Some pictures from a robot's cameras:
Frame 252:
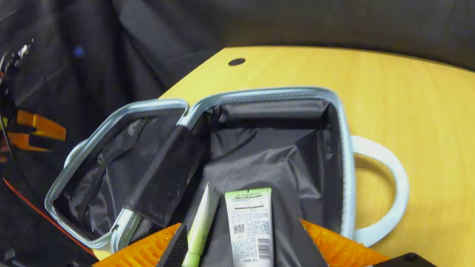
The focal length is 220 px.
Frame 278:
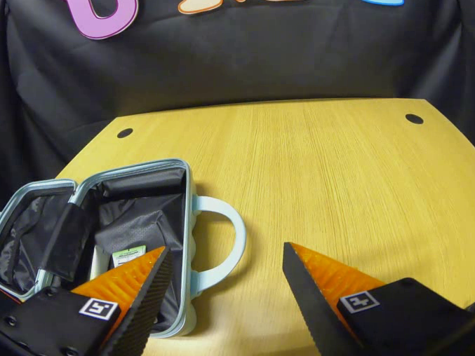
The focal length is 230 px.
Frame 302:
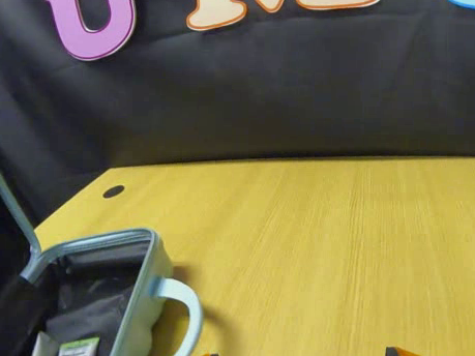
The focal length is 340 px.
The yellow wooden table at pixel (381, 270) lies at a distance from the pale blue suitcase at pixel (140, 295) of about 28.0 centimeters.
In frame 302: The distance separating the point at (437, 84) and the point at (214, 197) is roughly 48.5 centimeters.
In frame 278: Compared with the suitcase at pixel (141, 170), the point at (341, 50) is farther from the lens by 13.0 centimeters.
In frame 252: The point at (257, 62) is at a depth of 57.6 centimeters.
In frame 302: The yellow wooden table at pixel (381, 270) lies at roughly 35.8 centimeters from the camera.
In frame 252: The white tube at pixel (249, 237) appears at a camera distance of 20.2 centimeters.
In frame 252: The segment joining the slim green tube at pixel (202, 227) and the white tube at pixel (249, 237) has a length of 6.0 centimeters.
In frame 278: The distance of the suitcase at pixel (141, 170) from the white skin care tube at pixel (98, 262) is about 18.7 centimeters.
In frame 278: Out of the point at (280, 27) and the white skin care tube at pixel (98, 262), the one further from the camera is the point at (280, 27).
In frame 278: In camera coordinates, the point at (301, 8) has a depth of 40.5 centimeters.
